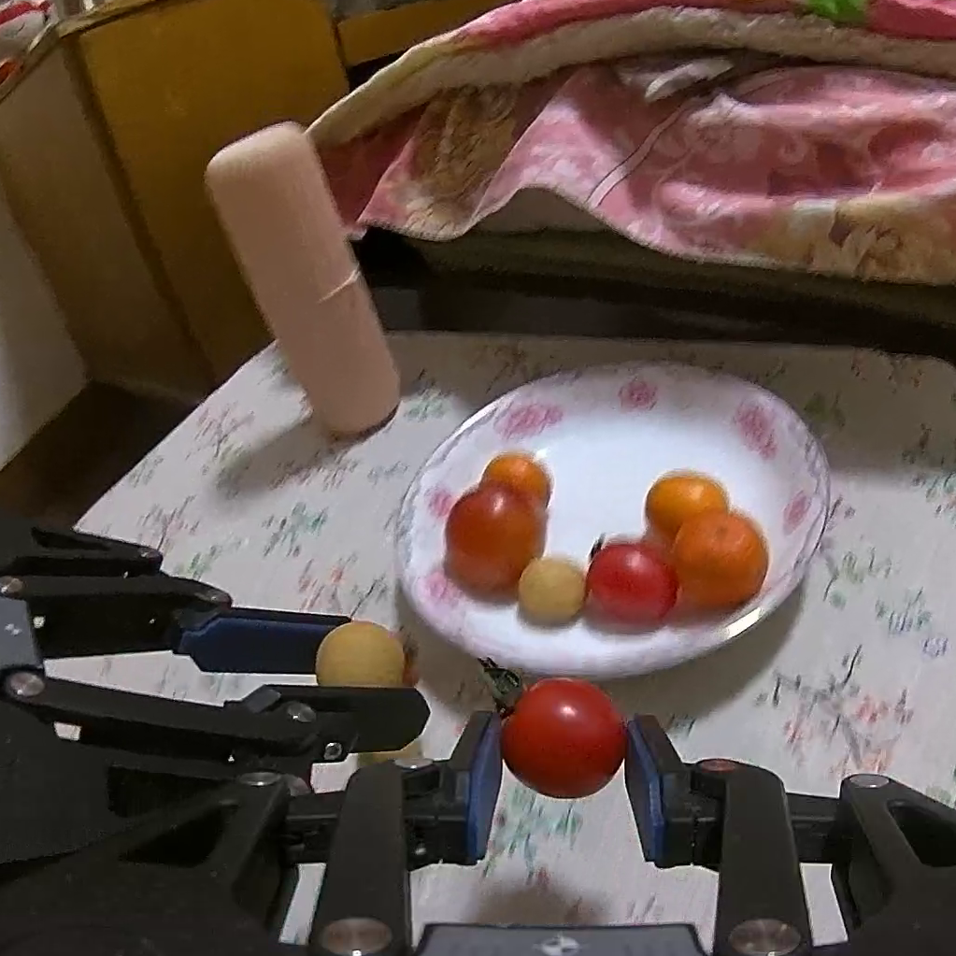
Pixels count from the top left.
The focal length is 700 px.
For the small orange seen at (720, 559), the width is 4 cm.
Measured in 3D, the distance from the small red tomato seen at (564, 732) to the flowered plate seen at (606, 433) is 23 cm.
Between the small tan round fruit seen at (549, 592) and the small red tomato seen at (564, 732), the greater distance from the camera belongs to the small tan round fruit.
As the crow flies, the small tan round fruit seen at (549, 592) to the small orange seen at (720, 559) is 7 cm.
